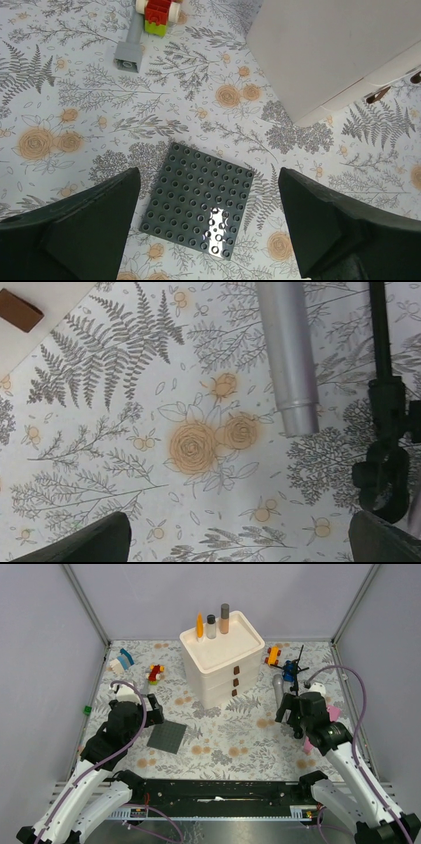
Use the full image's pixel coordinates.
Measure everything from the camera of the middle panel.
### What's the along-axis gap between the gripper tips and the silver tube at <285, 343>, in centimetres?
about 16.0 centimetres

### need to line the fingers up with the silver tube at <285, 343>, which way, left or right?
right

